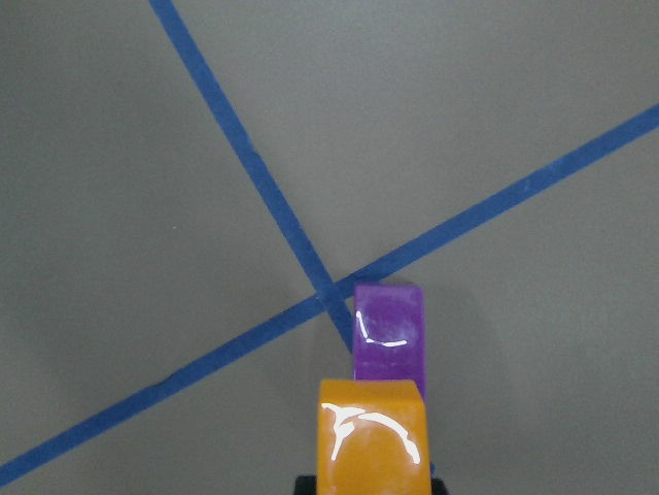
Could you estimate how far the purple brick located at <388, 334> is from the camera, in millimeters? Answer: 210 millimeters.
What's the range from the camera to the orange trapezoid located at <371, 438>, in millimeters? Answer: 147 millimeters.
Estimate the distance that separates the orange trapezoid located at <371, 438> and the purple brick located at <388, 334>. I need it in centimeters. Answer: 6.7 centimeters.
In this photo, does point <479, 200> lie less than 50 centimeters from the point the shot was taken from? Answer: Yes.
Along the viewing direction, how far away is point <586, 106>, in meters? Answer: 0.228 meters.
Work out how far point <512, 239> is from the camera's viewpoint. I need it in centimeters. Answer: 23.1 centimeters.
